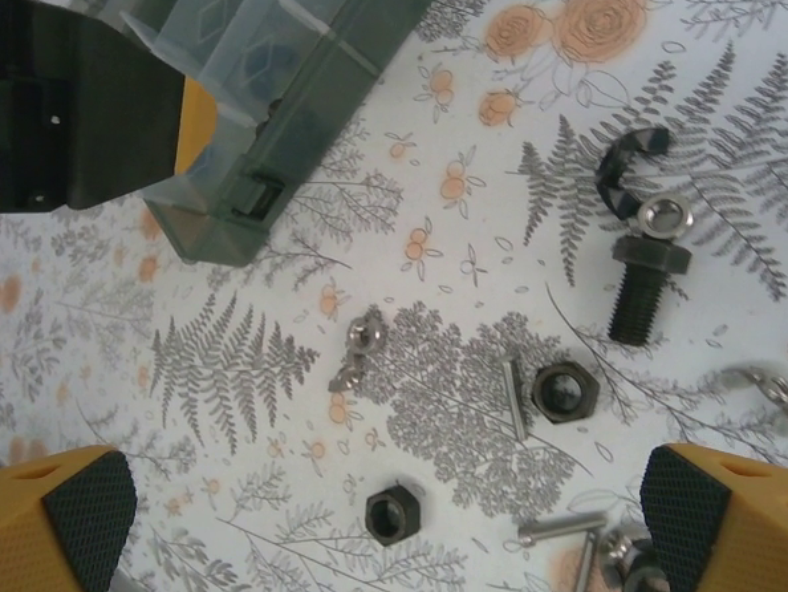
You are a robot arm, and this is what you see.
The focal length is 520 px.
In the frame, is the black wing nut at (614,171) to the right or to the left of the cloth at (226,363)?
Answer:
right
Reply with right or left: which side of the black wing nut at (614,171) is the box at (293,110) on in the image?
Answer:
left
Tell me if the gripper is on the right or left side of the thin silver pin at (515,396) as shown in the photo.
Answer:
left
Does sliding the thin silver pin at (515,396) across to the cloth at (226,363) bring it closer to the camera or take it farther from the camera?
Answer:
farther
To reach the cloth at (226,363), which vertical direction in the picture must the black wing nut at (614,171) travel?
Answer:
down
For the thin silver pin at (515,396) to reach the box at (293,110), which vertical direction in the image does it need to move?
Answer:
up
